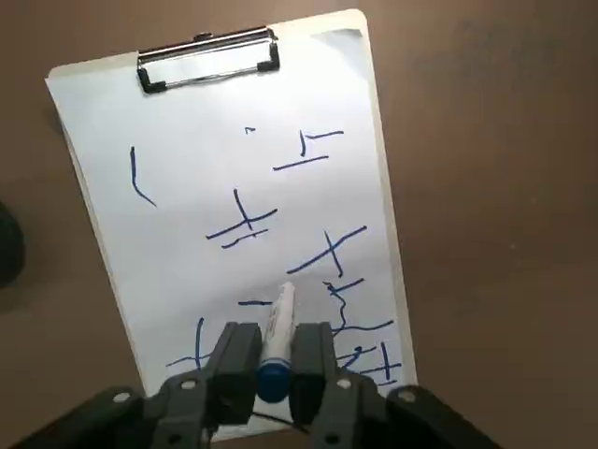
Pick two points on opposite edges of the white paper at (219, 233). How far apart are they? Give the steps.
Physical span: about 21.4 cm
Opposite edges: (102, 252), (383, 208)
Span in the image = sqrt((383 - 102)^2 + (252 - 208)^2) = 284 px
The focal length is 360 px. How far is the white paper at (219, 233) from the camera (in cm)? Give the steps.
Distance = focal length * physical span / span in the image = 360 * 21.4 / 284 = 27.1 cm
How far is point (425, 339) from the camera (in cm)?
29.6
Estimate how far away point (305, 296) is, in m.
0.28
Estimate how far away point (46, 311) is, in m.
0.28
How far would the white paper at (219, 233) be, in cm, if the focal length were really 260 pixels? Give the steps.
Distance = focal length * physical span / span in the image = 260 * 21.4 / 284 = 19.6 cm
